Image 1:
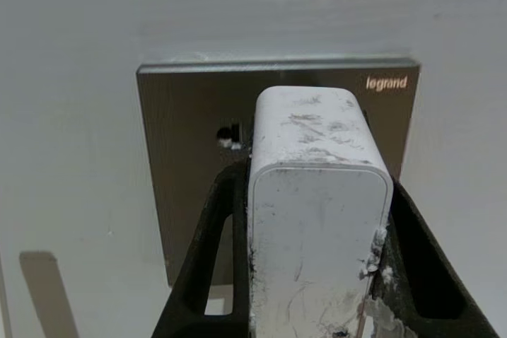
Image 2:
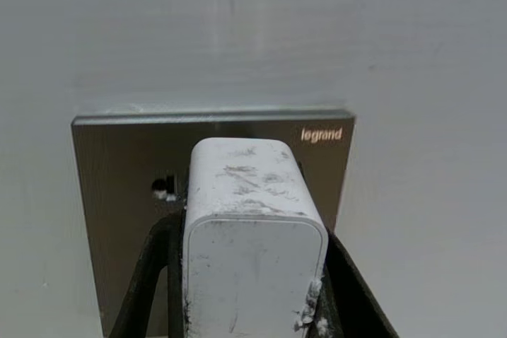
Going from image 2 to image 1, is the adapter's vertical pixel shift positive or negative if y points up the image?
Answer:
positive
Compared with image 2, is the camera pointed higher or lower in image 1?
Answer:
lower
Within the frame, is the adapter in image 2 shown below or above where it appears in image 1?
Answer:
below
